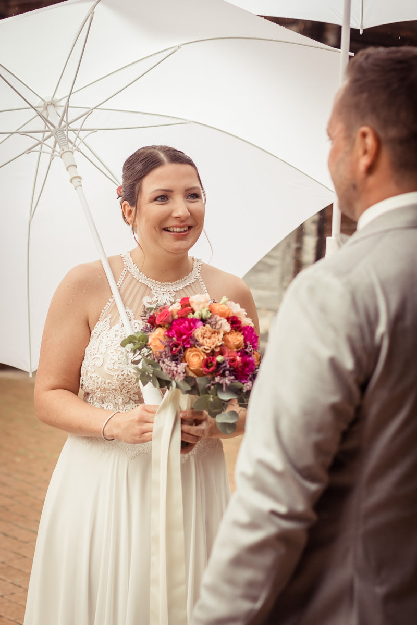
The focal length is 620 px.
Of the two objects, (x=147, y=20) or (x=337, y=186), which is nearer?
(x=337, y=186)

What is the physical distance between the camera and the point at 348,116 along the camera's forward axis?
1.27 m

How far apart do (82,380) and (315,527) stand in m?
1.57

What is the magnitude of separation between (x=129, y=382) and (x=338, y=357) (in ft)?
4.93

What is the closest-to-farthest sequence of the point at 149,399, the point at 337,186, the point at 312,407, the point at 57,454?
the point at 312,407
the point at 337,186
the point at 149,399
the point at 57,454

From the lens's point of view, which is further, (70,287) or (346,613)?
(70,287)

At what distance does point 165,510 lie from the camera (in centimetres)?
208

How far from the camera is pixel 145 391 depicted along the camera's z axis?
2266 mm

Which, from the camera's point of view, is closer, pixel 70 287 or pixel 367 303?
pixel 367 303

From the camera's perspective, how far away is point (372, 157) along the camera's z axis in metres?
1.23

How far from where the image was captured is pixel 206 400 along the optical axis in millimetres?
1989

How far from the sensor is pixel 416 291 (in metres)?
1.13

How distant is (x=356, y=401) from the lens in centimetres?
113

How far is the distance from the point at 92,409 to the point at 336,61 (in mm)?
1833

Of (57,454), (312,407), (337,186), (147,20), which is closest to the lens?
(312,407)

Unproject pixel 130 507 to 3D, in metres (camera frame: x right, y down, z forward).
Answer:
(-0.31, 0.78, 2.49)

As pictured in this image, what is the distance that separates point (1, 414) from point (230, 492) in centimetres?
605

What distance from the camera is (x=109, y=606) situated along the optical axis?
239cm

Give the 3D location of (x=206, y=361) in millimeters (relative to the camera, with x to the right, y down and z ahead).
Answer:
(-7, 153, 1955)

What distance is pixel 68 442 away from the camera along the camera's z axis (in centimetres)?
267

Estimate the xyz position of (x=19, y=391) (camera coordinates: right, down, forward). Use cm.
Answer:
(-282, 118, 930)

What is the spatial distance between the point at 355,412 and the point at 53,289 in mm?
2174

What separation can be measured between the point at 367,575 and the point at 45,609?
1.82 meters
